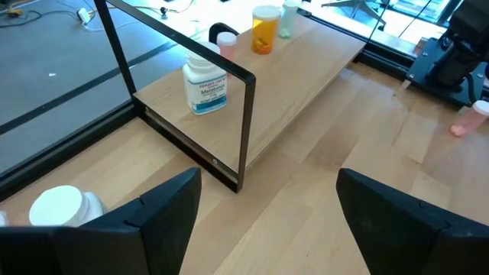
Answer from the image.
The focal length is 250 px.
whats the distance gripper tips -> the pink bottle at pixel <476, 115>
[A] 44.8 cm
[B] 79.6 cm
[A] 44.8 cm
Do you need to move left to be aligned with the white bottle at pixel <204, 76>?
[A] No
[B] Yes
[B] Yes
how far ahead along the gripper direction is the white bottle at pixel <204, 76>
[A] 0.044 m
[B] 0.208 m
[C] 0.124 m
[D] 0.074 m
[B] 0.208 m
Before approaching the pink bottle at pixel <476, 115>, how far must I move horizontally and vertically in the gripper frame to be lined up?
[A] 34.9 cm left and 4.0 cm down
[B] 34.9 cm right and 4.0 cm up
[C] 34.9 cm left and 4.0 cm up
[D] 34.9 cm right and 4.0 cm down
[D] 34.9 cm right and 4.0 cm down
